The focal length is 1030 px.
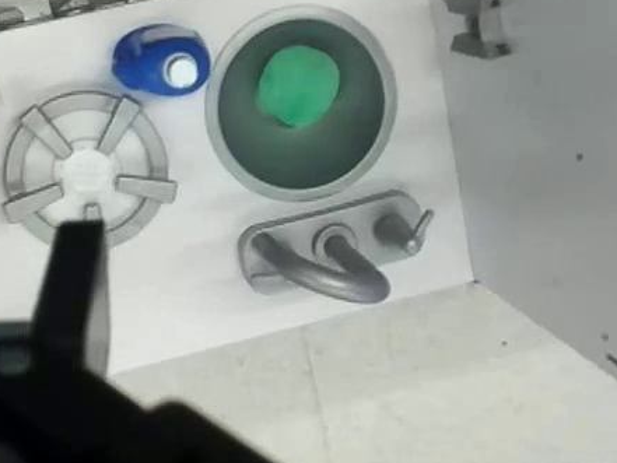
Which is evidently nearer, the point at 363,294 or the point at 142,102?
the point at 363,294

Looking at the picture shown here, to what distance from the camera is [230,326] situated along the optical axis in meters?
0.870

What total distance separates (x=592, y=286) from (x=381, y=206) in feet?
0.699

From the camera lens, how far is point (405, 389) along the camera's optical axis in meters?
1.435

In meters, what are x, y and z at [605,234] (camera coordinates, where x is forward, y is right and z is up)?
(0.654, 0.181, -0.001)

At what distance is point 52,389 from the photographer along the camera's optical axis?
0.103 meters

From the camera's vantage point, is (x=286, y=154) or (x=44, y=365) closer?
(x=44, y=365)

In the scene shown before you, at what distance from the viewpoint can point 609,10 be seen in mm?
583

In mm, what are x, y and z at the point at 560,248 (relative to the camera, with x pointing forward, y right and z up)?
(719, 169, -10)

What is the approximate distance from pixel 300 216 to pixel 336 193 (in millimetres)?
35

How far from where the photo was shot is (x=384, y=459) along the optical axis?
4.758ft

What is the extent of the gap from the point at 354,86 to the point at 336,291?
20.1 cm

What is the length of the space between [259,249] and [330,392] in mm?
634

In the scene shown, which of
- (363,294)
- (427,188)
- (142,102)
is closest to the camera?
(363,294)

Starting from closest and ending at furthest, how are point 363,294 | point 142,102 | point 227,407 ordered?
1. point 363,294
2. point 142,102
3. point 227,407

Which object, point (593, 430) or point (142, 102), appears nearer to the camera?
point (142, 102)

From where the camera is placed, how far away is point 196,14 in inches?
31.41

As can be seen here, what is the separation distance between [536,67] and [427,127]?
183mm

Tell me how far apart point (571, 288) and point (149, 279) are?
0.332 meters

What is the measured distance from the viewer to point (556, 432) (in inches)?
59.31

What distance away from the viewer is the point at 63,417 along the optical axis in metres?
0.098

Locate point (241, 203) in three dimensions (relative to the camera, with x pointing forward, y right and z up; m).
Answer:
(0.843, -0.056, 0.023)

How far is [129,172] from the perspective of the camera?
81.1cm
